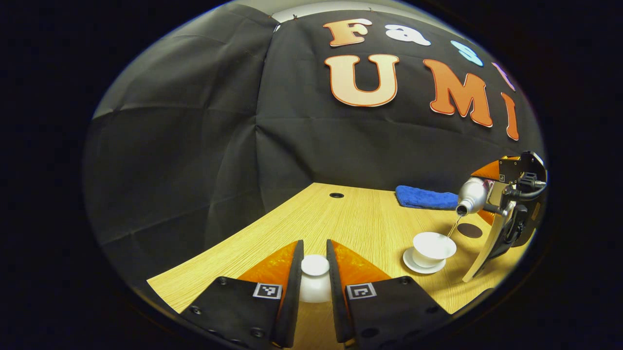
(1) Tell me how far into the scene the wooden table seen at (350, 218) sits, measured from the camera. Tell me briefly.
Solution: 414 mm.
(2) how far between the spot at (280, 132) and the blue cloth seen at (425, 198)
Answer in a sentence.
Solution: The distance is about 682 mm.
(3) Could you estimate how far the spot at (391, 158) is from the camera? Tell me briefly.
Solution: Looks like 583 mm.
(4) Estimate the camera's range to the white teacup lid seen at (314, 279). Answer in a sentence.
Solution: The white teacup lid seen at (314, 279) sits about 88 mm away.
(5) Could you check which is nearer to the camera, the spot at (280, 132) or the blue cloth seen at (425, 198)? Answer in a sentence.
Solution: Pretty sure it's the blue cloth seen at (425, 198).
(6) Say the depth of the spot at (413, 219). Tell me briefly.
Solution: Estimated at 382 mm.
(7) How far from the camera would you say the spot at (253, 162) is? Answer in a sentence.
Solution: It's 663 mm away.
(8) Identify the one closer to the camera: the spot at (227, 259) or the spot at (416, 182). Tell me briefly.
Solution: the spot at (227, 259)
